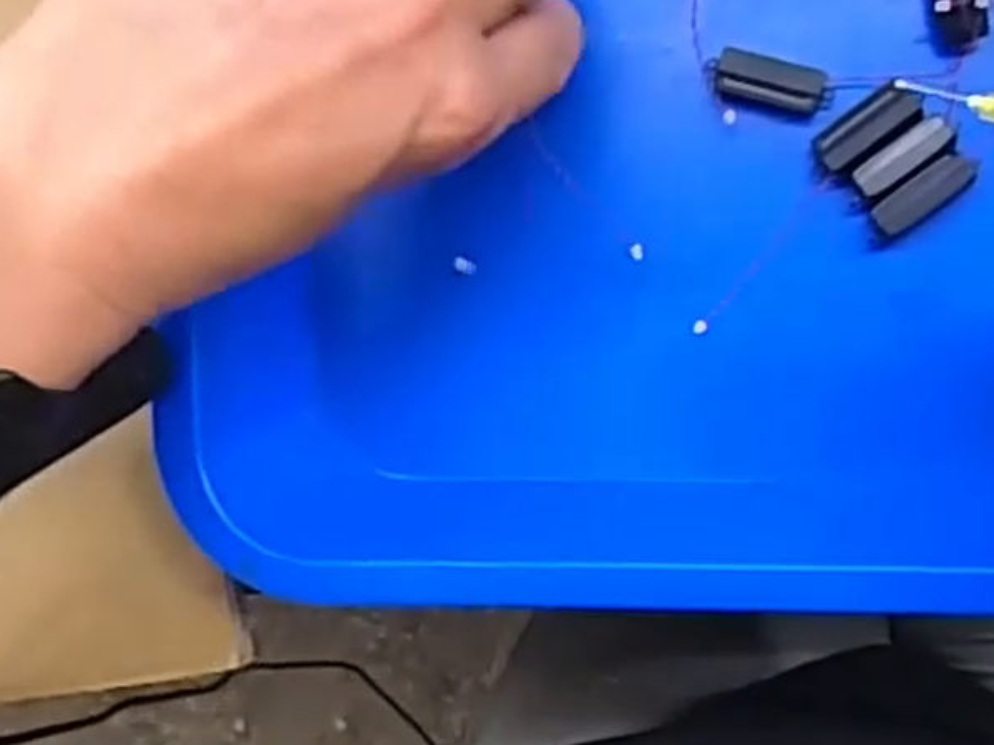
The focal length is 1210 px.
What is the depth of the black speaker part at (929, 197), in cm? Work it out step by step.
Endpoints: (873, 231), (974, 161)
True size ~ 3.1 cm
Size in the image = sqrt((974 - 873)**2 + (231 - 161)**2) = 123 px
Distance from the camera = focal length * true size / size in the image = 1210 * 3.1 / 123 = 30.5 cm
